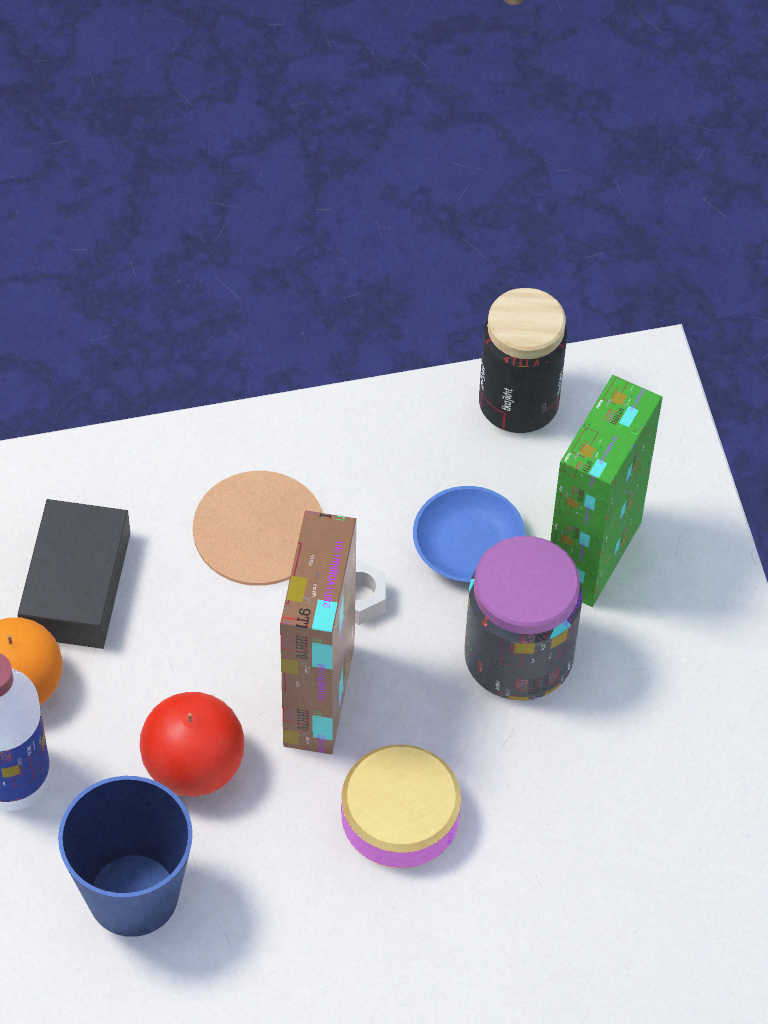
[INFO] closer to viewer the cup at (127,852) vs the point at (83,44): the cup at (127,852)
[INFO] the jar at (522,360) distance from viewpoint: 223 cm
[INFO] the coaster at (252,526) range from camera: 226 cm
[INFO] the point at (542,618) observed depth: 209 cm
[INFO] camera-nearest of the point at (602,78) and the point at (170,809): the point at (170,809)
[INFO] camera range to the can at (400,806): 210 cm
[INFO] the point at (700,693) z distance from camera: 219 cm
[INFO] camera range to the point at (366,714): 218 cm
